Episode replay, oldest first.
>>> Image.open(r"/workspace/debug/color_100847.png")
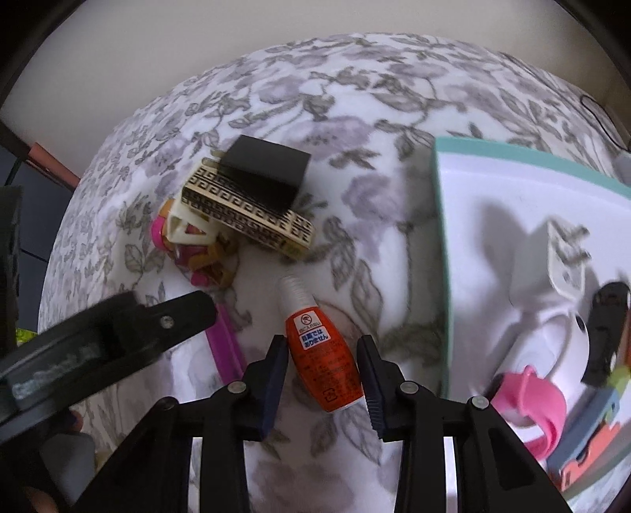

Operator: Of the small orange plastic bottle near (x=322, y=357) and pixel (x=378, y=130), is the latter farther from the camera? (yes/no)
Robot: Yes.
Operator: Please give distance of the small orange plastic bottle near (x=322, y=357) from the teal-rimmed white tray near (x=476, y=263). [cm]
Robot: About 9.9 cm.
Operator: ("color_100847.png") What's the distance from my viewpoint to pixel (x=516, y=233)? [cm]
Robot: About 11.3 cm.
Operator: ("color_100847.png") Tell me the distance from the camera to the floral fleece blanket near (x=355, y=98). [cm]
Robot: About 17.5 cm.
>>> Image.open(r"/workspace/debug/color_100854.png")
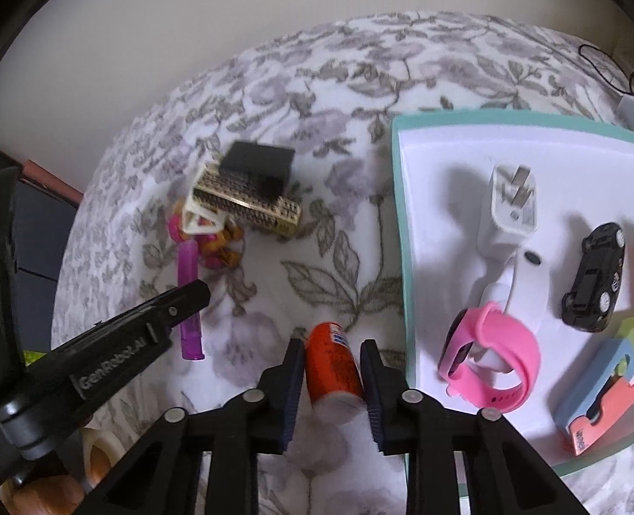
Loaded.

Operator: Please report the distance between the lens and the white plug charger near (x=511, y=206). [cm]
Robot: About 9.9 cm.
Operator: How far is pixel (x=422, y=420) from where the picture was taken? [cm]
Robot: About 6.0 cm.
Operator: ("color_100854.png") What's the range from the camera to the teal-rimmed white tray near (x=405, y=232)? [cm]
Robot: About 13.6 cm.
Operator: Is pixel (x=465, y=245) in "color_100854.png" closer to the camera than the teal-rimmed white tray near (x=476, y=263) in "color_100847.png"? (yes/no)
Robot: No.
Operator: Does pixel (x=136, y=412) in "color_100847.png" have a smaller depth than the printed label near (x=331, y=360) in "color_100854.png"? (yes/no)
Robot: No.
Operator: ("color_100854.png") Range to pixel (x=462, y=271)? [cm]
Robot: About 13.8 cm.
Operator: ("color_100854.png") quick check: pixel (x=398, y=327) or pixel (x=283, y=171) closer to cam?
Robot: Pixel (x=398, y=327).
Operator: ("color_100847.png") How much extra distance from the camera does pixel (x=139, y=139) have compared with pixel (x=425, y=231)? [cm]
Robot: About 16.6 cm.
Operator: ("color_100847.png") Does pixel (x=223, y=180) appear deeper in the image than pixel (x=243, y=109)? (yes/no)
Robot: No.
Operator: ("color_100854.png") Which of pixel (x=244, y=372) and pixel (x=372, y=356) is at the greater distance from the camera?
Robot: Pixel (x=244, y=372).
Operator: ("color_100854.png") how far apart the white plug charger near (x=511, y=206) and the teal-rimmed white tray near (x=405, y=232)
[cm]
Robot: About 5.9 cm.
